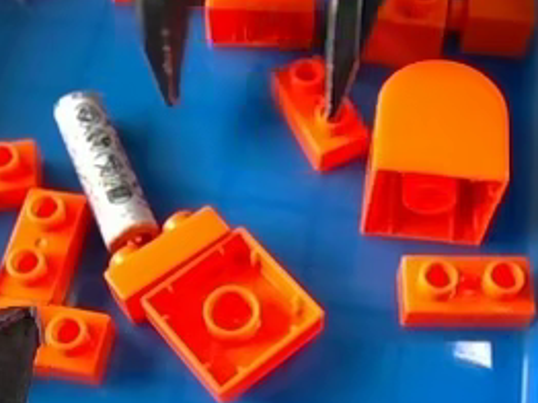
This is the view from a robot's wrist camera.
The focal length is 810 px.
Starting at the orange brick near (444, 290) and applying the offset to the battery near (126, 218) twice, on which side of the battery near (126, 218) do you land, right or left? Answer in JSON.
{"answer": "left"}
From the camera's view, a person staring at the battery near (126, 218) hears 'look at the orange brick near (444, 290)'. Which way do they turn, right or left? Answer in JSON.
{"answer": "right"}
